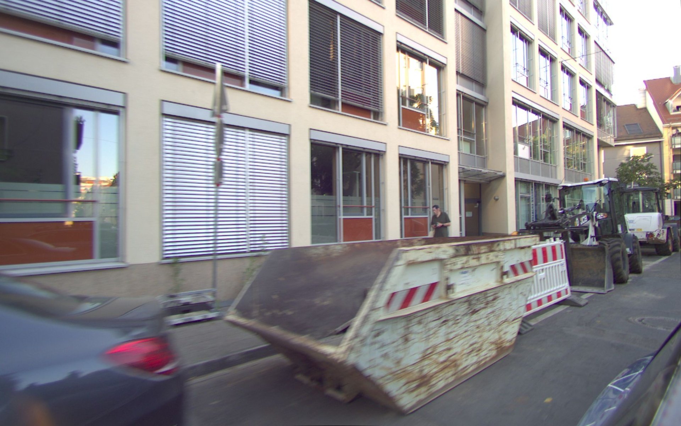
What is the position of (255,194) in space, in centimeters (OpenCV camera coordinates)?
(-164, -29, 715)

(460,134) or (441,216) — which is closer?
(441,216)

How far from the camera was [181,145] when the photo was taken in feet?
20.6

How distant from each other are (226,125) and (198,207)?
1609mm

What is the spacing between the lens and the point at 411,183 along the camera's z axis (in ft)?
43.1

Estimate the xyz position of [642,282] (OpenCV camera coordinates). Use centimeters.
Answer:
(659, 153, 758)

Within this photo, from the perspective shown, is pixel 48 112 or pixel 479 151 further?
pixel 479 151

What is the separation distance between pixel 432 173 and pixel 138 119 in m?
8.27

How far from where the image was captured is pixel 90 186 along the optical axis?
18.2 feet

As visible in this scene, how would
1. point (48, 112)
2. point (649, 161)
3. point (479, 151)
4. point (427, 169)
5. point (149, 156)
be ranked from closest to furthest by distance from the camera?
point (149, 156)
point (48, 112)
point (427, 169)
point (479, 151)
point (649, 161)

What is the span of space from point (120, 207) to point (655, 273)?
12.0 m

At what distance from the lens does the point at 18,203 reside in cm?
498

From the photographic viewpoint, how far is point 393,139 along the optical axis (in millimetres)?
9837

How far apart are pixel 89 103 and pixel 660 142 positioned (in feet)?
181

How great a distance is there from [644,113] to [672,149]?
21.5 feet

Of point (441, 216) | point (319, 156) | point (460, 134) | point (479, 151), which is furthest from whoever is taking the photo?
point (479, 151)

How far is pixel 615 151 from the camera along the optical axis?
43.0 meters

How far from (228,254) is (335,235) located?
2.88 m

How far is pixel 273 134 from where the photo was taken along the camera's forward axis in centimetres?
747

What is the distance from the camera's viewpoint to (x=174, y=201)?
619 centimetres

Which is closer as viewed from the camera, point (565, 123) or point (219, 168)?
point (219, 168)

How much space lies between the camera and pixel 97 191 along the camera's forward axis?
18.3 ft

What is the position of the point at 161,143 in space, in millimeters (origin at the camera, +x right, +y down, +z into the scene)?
(-3026, -1085, 6097)
